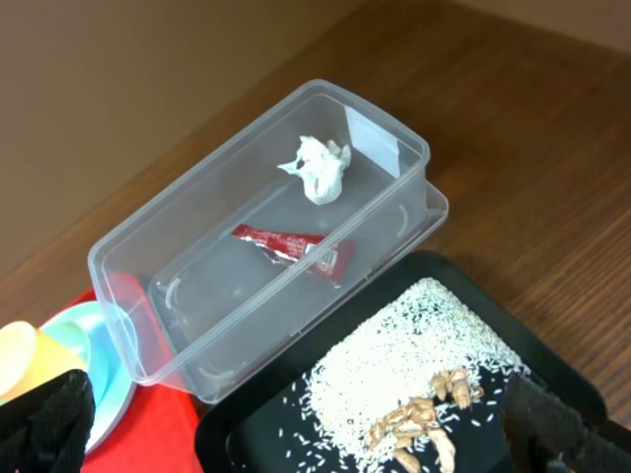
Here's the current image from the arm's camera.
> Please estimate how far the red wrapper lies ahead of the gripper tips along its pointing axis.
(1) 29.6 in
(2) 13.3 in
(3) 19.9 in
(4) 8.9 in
(2) 13.3 in
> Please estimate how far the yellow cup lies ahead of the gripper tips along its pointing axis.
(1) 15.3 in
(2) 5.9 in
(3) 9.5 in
(3) 9.5 in
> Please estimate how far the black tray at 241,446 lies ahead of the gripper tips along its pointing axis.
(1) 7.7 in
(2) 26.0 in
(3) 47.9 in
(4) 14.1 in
(1) 7.7 in
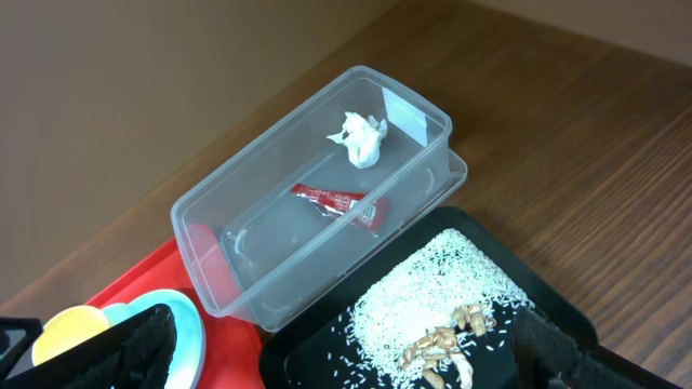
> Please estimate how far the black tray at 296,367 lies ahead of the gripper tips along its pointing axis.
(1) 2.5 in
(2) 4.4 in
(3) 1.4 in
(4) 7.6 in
(4) 7.6 in
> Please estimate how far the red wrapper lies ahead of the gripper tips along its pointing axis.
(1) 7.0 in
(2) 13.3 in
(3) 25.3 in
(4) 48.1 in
(2) 13.3 in
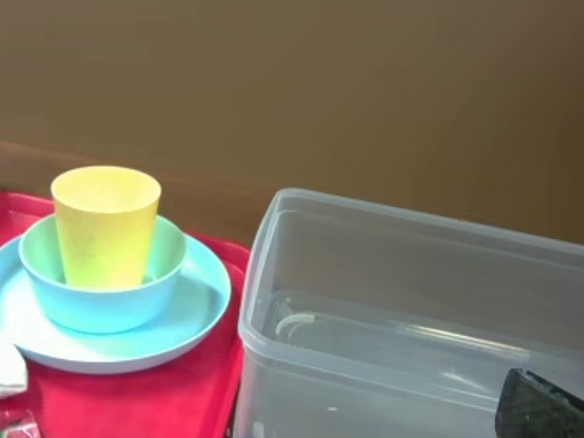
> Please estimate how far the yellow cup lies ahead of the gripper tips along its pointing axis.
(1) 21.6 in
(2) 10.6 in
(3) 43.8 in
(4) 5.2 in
(2) 10.6 in
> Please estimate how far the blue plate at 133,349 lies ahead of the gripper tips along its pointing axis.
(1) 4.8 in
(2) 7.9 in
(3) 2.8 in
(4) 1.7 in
(2) 7.9 in
